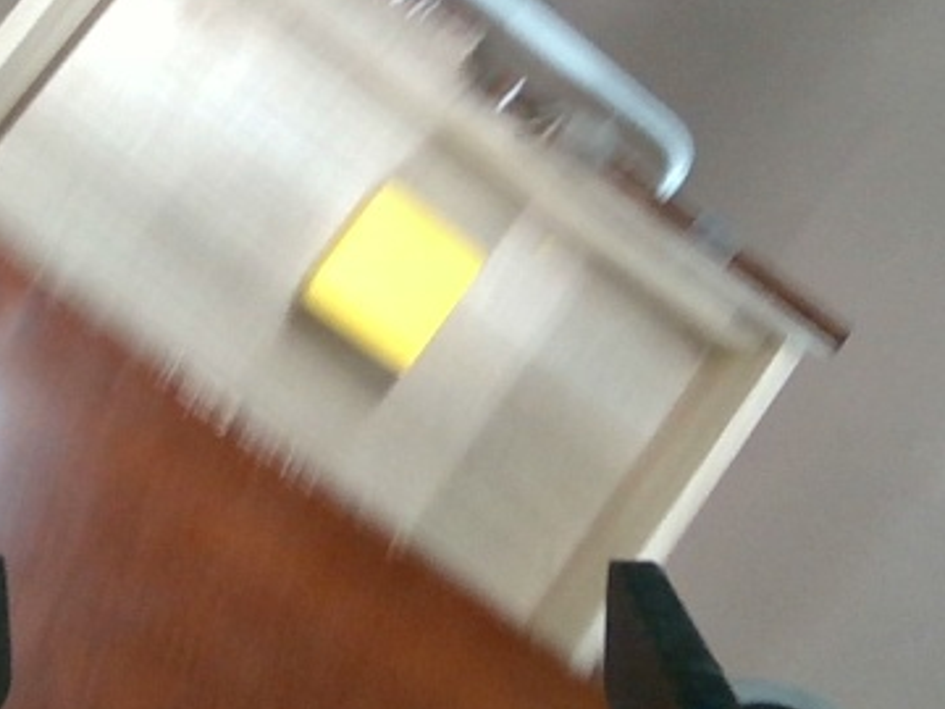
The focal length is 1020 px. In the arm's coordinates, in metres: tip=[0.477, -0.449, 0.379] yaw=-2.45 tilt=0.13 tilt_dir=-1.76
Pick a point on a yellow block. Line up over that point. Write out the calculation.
Yellow block: pixel (400, 269)
Where the gripper would land: (280, 350)
Offset right in the image: about 0.059 m
Offset up in the image: about 0.042 m
Image right, in the arm's axes = (cos(yaw), sin(yaw)) = (cos(-2.45), sin(-2.45)) = (-0.770, -0.638)
Image up, in the arm's axes = (-sin(yaw), cos(yaw)) = (0.638, -0.770)
Move = offset right * image right + offset up * image up = 0.059 * (-0.770, -0.638) + 0.042 * (0.638, -0.770) = (-0.019, -0.070) m
Target = tip + move = (0.477, -0.449) + (-0.019, -0.070) = (0.458, -0.519) m
Length of the move = sqrt((-0.019)^2 + (-0.070)^2) = 0.073 m
Lined up before the move (within 0.02 m)? 0.073 >= 0.02, so no
